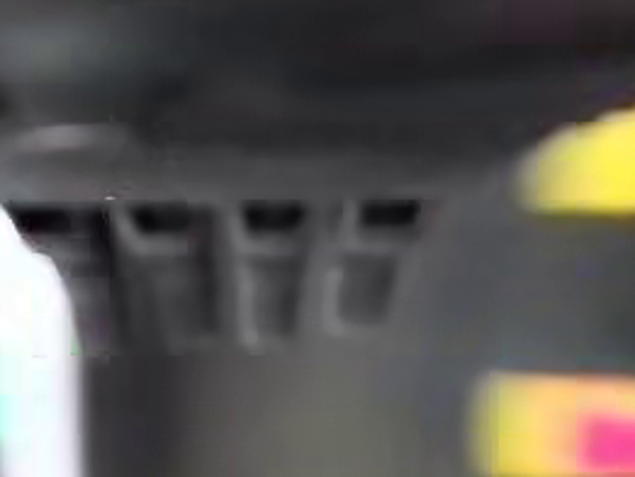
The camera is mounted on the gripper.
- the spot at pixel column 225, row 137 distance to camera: 6.6cm.
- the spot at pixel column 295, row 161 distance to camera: 7.0cm.
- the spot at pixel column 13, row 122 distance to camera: 6.3cm.
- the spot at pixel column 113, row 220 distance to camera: 9.2cm.
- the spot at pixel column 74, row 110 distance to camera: 6.2cm.
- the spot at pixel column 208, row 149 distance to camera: 6.7cm.
